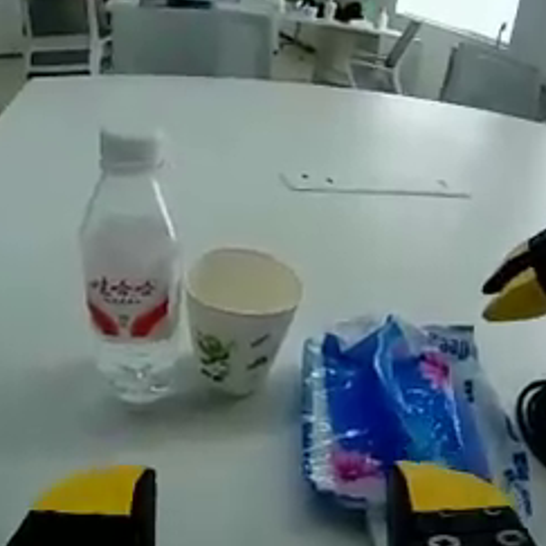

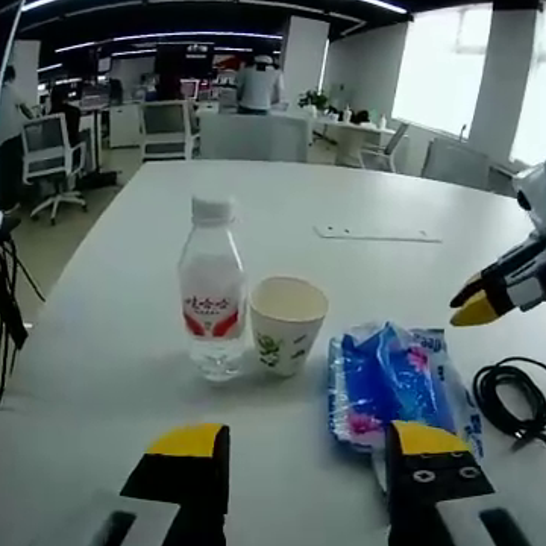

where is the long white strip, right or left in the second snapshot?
right
